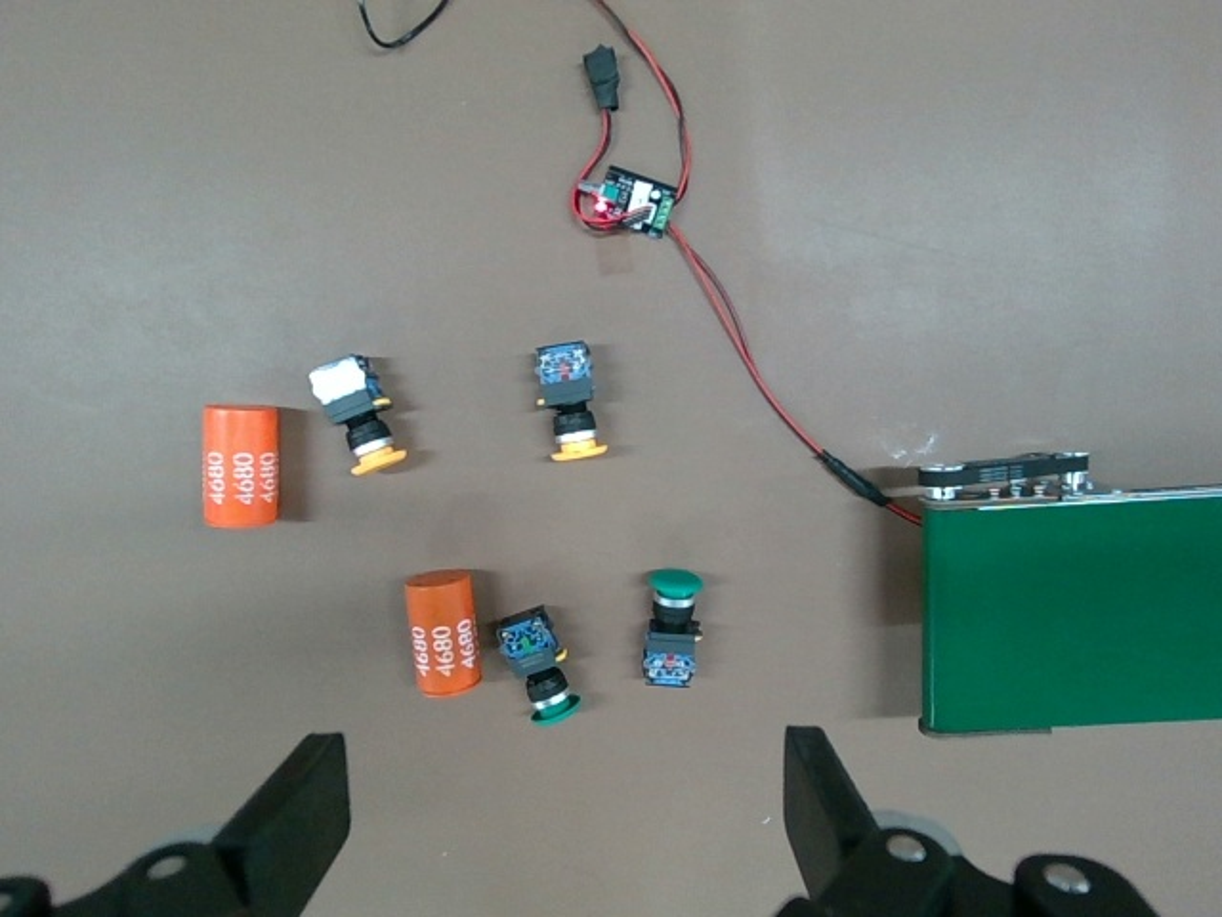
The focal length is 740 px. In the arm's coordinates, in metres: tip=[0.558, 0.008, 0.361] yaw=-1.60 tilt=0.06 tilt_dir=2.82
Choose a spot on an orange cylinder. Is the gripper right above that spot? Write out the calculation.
Orange cylinder: pixel (239, 430)
Where the gripper would land: (611, 478)
Offset right in the image ≈ -0.246 m
Offset up in the image ≈ 0.043 m
Image right, in the arm's axes = (cos(yaw), sin(yaw)) = (cos(-1.60), sin(-1.60)) = (-0.029, -1.000)
Image up, in the arm's axes = (-sin(yaw), cos(yaw)) = (1.000, -0.029)
Move = offset right × image right + offset up × image up = -0.246 × (-0.029, -1.000) + 0.043 × (1.000, -0.029) = (0.050, 0.245) m
New position = tip + move = (0.558, 0.008) + (0.050, 0.245) = (0.608, 0.253) m
Length of the move = √(0.050² + 0.245²) = 0.250 m
Lined up (within 0.02 m)? 0.250 ≥ 0.02, so no
